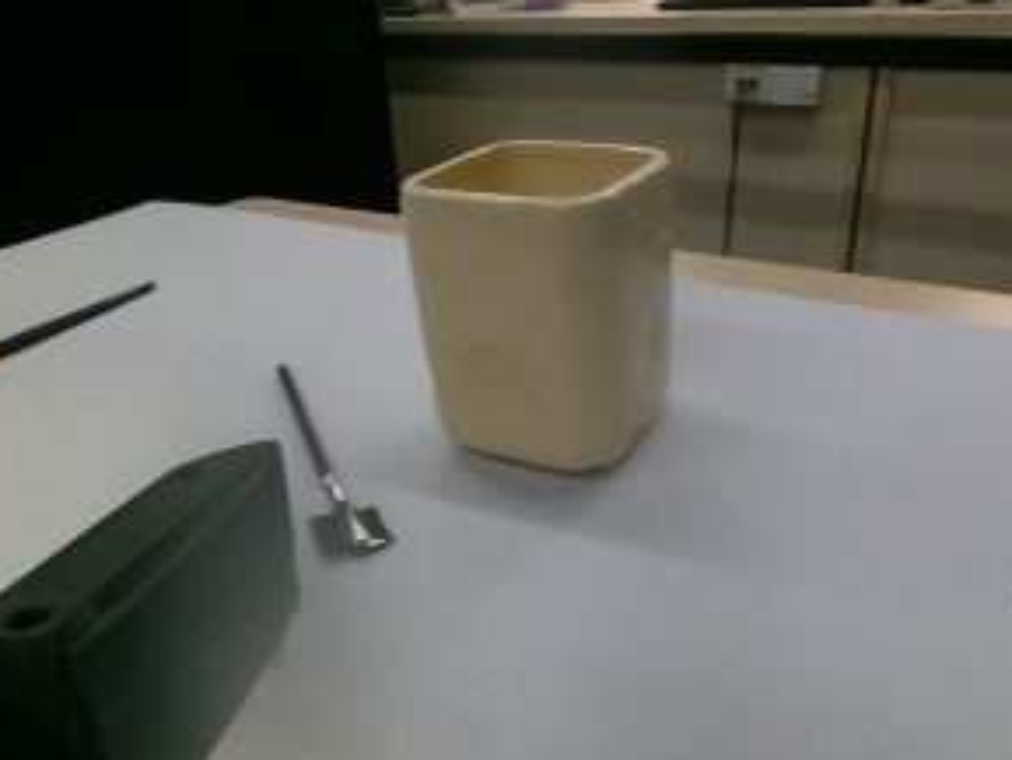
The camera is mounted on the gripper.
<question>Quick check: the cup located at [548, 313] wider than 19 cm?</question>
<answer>no</answer>
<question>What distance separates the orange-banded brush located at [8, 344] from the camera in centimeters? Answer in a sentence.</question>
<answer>The range from the camera to the orange-banded brush located at [8, 344] is 42 cm.</answer>
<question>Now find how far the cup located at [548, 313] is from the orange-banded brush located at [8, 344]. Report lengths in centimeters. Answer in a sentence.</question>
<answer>Between the orange-banded brush located at [8, 344] and the cup located at [548, 313], the distance is 35 cm.</answer>
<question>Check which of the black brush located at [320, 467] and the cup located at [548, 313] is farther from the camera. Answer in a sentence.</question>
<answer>Measured from the camera, the farther of the black brush located at [320, 467] and the cup located at [548, 313] is the black brush.</answer>
